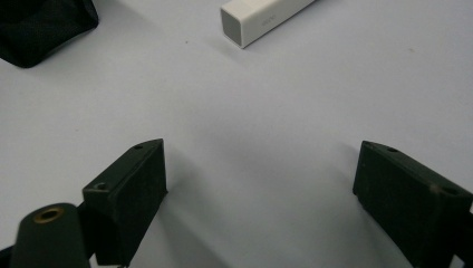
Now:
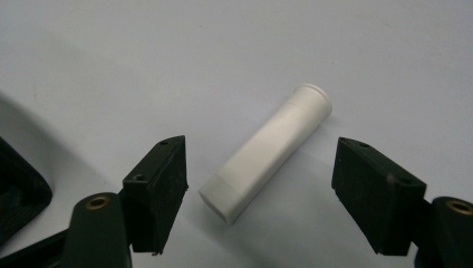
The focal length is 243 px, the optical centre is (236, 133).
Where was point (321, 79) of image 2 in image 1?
out of view
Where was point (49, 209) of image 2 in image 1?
[93, 31]
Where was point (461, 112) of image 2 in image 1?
out of view
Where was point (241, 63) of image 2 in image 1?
out of view
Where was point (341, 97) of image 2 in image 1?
out of view
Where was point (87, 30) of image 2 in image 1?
out of view
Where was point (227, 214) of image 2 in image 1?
[241, 22]
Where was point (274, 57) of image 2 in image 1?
out of view
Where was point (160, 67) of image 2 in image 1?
out of view
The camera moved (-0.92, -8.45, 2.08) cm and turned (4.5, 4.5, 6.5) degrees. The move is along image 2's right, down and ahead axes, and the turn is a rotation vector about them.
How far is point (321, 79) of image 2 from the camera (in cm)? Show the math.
Same point in image 1: out of view, so can't triangulate
Estimated depth ~ 18.1 cm
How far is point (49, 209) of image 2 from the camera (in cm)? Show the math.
Same point in image 1: (93, 31)
Lens distortion: small
With the camera's turn undone = (93, 31) rotated by (-4.5, -4.5, -6.5) degrees = (60, 66)
Disparity in y = 66 - 209 = -143 px
Pixels from centre = 66 - 133 = -67 px
Depth = (focal length * move down - pixels from centre * move ahead) / disparity = (243 * (-8.45) - (-67) * 2.08) / (-143) = (-2053.35 - (-139.36)) / (-143) = -1913.99 / (-143) = 13.4 cm
